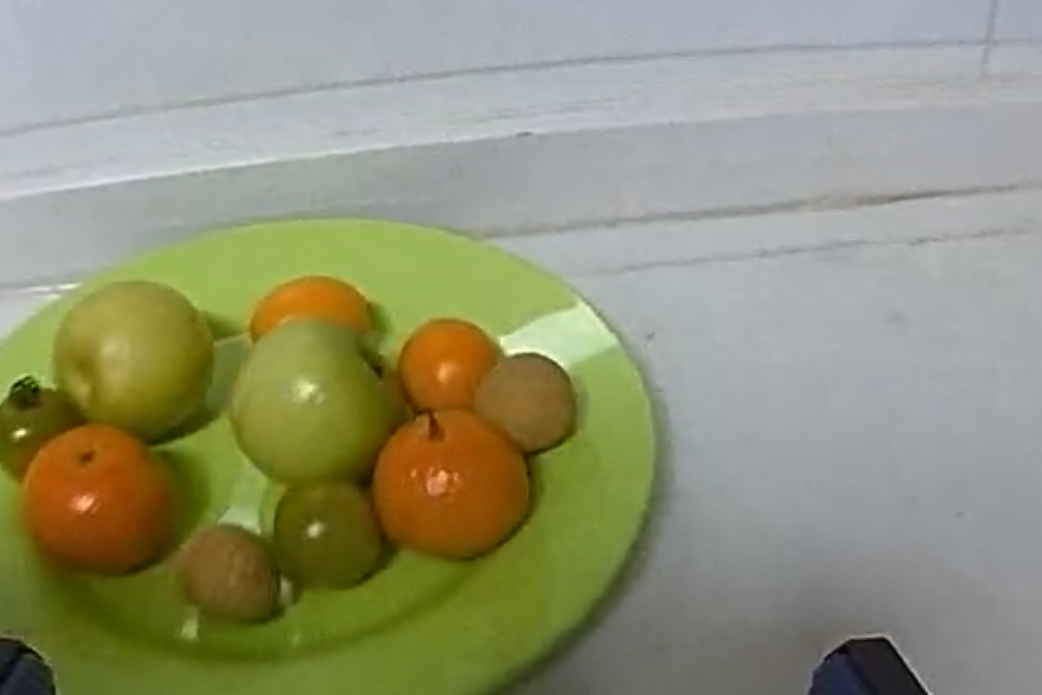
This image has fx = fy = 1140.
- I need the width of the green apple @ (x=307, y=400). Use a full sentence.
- Width-wise, the green apple @ (x=307, y=400) comes in at 0.045 m.
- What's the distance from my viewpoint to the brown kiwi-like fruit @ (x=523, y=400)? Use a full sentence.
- The distance between the lens and the brown kiwi-like fruit @ (x=523, y=400) is 0.315 m.
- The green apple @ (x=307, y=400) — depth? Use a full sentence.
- The distance between the lens and the green apple @ (x=307, y=400) is 0.307 m.
